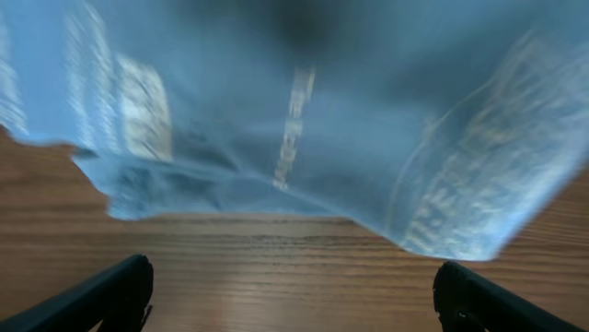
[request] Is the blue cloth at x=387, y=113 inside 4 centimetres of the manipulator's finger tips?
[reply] Nope.
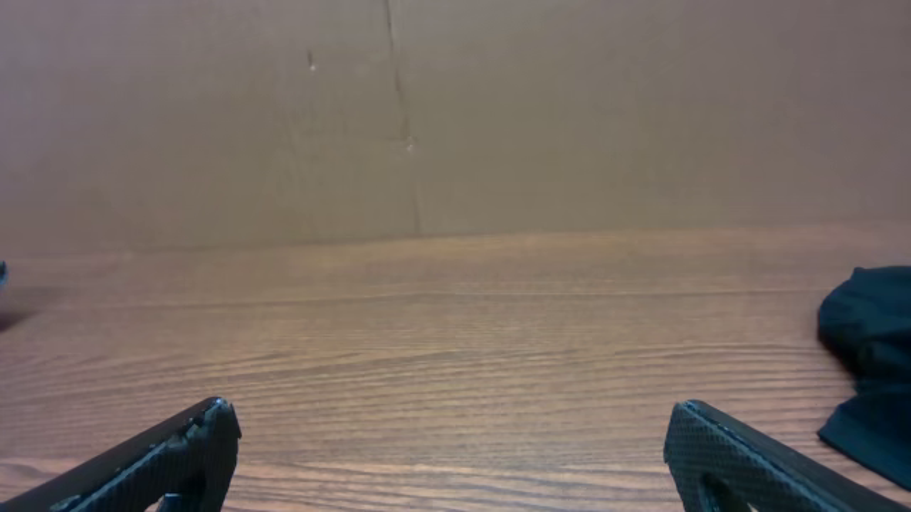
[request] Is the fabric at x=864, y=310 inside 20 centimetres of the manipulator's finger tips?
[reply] Nope.
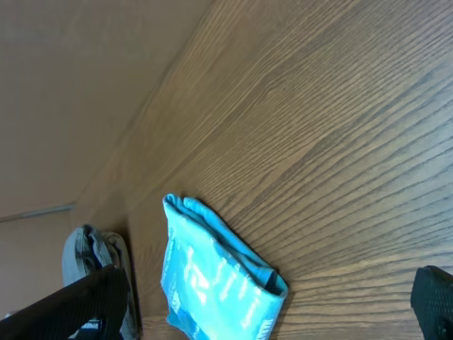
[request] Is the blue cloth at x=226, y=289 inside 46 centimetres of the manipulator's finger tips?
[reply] Yep.
